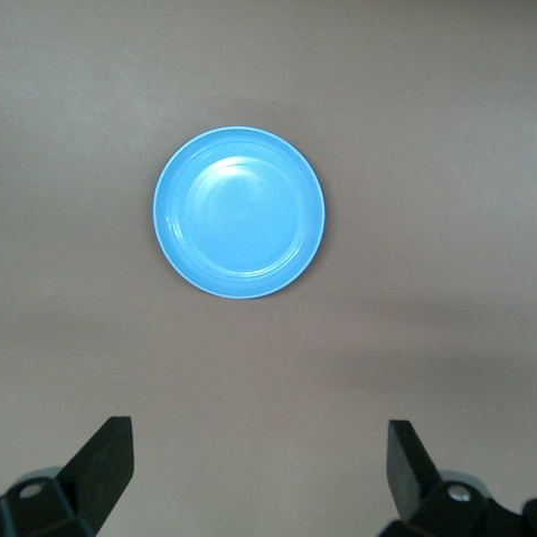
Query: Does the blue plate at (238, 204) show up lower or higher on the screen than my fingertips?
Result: In the picture, the blue plate at (238, 204) appears higher than the fingertips.
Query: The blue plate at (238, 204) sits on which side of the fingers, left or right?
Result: I'm going with left.
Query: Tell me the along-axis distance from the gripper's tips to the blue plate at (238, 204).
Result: 36.9 cm or so.
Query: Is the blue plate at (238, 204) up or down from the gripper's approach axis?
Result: Go up.
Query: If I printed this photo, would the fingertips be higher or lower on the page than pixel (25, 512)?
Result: In the photo, the fingertips appear higher than pixel (25, 512).
